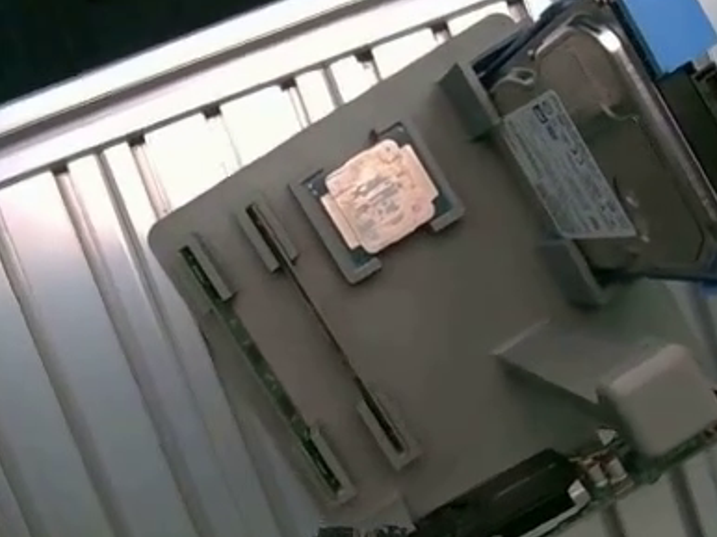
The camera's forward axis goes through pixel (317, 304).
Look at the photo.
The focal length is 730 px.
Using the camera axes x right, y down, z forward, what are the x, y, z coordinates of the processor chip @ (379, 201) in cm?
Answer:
(2.9, -4.8, 34.3)
